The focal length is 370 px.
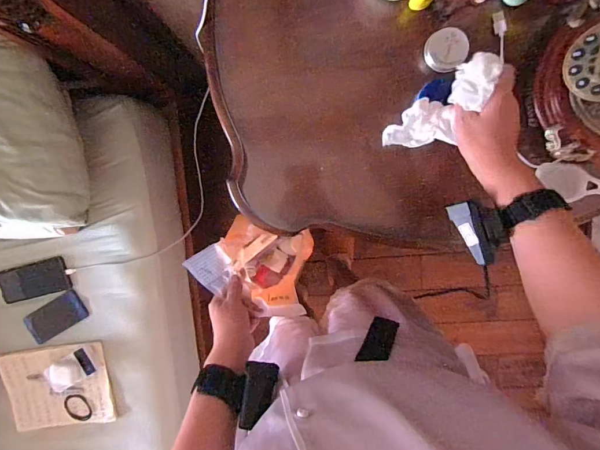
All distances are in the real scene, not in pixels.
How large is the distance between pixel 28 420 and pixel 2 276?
317mm

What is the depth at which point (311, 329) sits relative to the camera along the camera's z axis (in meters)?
0.69

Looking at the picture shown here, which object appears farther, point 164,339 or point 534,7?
point 164,339

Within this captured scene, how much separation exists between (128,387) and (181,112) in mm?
633

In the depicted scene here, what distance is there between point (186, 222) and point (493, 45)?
2.289 ft

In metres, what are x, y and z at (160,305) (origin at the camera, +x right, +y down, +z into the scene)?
(-0.300, 0.171, 0.755)

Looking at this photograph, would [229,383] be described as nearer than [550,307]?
No

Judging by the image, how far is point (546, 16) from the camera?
0.50m

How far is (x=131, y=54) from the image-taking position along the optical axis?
2.332ft

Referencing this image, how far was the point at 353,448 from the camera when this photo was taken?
0.27 m

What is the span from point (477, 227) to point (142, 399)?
72.8 centimetres

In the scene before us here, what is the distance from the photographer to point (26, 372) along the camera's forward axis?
73.9 centimetres

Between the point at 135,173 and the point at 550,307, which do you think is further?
the point at 135,173

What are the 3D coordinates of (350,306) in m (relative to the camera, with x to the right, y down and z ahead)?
(0.077, 0.133, 0.604)

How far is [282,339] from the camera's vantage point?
612mm

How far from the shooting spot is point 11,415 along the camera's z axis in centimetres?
74.6

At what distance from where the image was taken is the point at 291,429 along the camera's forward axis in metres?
0.29

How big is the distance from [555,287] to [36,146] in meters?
0.69

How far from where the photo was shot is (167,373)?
76.1 cm

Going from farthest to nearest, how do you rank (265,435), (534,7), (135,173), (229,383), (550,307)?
(135,173)
(534,7)
(229,383)
(550,307)
(265,435)

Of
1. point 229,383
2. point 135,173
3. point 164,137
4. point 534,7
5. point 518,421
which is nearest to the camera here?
point 518,421

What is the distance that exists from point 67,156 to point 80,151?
1.17 inches

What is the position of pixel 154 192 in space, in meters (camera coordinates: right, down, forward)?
(-0.319, -0.069, 0.764)
